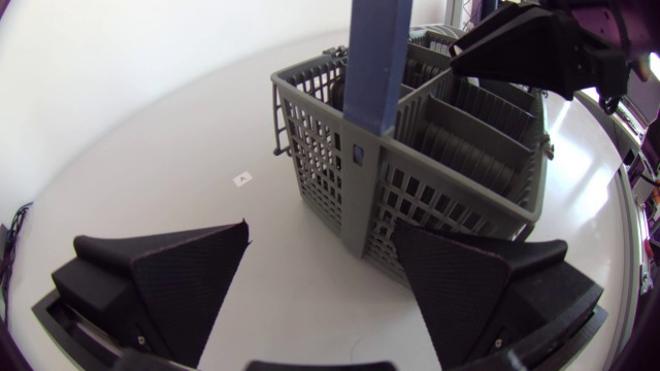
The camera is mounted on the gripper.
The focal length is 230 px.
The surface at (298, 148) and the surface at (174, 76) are 0.479 m apart.
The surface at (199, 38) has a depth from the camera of 0.426 m.
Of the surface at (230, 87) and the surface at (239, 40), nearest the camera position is the surface at (230, 87).
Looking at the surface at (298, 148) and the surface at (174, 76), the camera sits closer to the surface at (298, 148).
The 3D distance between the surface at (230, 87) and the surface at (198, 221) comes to 0.296 m.
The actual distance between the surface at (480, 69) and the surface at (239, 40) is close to 0.555 m.
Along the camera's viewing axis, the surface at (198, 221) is 0.199 m out.
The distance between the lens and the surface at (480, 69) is 0.110 m.
